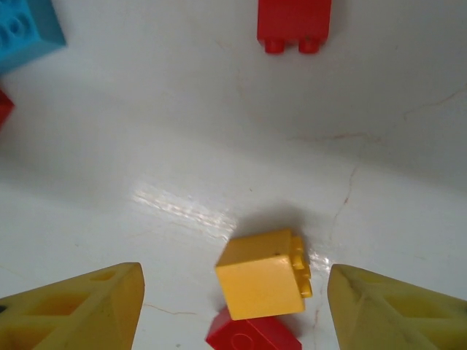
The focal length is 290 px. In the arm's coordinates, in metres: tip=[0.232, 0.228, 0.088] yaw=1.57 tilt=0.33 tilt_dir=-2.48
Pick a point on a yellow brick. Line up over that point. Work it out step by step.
Yellow brick: pixel (261, 269)
Going straight down, the gripper lands at: (262, 208)
Error right in the image ≈ 0.004 m
Error up in the image ≈ -0.021 m
Image right, in the arm's axes = (cos(yaw), sin(yaw)) = (cos(1.57), sin(1.57)) = (0.001, 1.000)
Image up, in the arm's axes = (-sin(yaw), cos(yaw)) = (-1.000, 0.001)
Move = error right × image right + error up × image up = 0.004 × (0.001, 1.000) + (-0.021) × (-1.000, 0.001) = (0.021, 0.004) m
Goal = tip + move = (0.232, 0.228) + (0.021, 0.004) = (0.253, 0.232) m
Length of the move = √(0.021² + 0.004²) = 0.021 m
Lined up to begin with (within 0.02 m)? 0.021 ≥ 0.02, so no
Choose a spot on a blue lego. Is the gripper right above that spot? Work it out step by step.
Blue lego: pixel (31, 34)
Going straight down, the gripper lands at: (262, 208)
Error right in the image ≈ -0.122 m
Error up in the image ≈ 0.094 m
Image right, in the arm's axes = (cos(yaw), sin(yaw)) = (cos(1.57), sin(1.57)) = (0.001, 1.000)
Image up, in the arm's axes = (-sin(yaw), cos(yaw)) = (-1.000, 0.001)
Move = error right × image right + error up × image up = -0.122 × (0.001, 1.000) + 0.094 × (-1.000, 0.001) = (-0.094, -0.122) m
Goal = tip + move = (0.232, 0.228) + (-0.094, -0.122) = (0.138, 0.106) m
Length of the move = √((-0.094)² + (-0.122)²) = 0.154 m
Lined up (within 0.02 m)? 0.154 ≥ 0.02, so no
